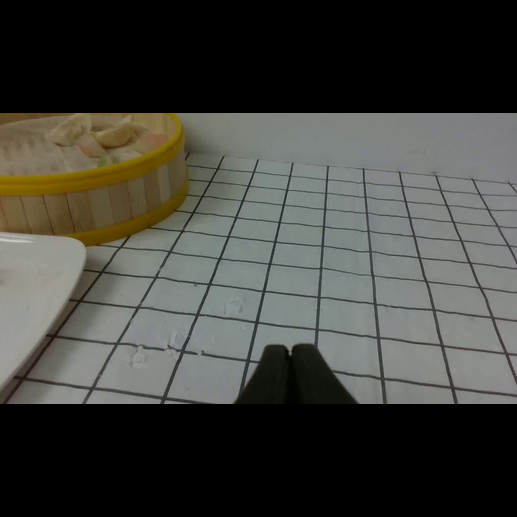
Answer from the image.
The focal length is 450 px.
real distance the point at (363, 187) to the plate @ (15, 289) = 0.39 metres
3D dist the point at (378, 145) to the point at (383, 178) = 0.04 metres
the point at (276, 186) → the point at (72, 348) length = 0.31 metres
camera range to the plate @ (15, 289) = 0.35 metres
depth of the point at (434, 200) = 0.53 metres
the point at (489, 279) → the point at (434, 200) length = 0.15 metres
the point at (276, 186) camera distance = 0.54 metres
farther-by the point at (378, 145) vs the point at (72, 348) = 0.27 metres
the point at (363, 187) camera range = 0.56 metres
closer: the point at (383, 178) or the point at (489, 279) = The point at (489, 279)
